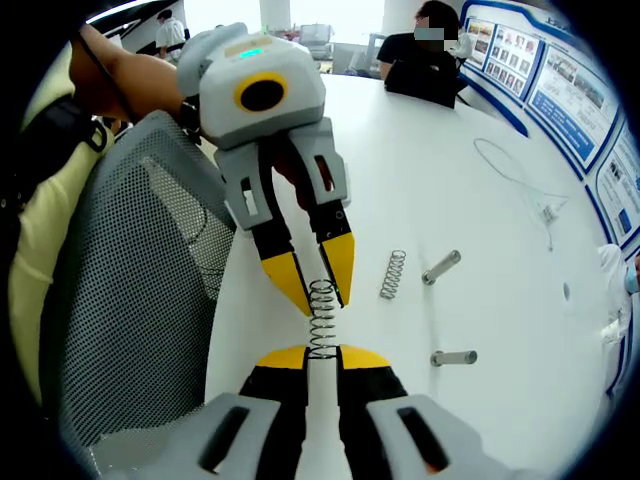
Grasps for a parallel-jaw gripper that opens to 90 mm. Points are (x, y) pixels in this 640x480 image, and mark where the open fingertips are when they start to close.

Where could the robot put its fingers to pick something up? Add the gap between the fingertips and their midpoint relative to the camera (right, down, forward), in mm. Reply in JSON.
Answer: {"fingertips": [[437, 283], [443, 255]], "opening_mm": 33, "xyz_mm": [116, 22, 184]}

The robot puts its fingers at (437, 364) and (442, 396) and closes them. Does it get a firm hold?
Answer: No

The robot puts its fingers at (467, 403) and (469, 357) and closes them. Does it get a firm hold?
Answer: No

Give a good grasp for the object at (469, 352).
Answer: [[450, 333], [454, 383]]

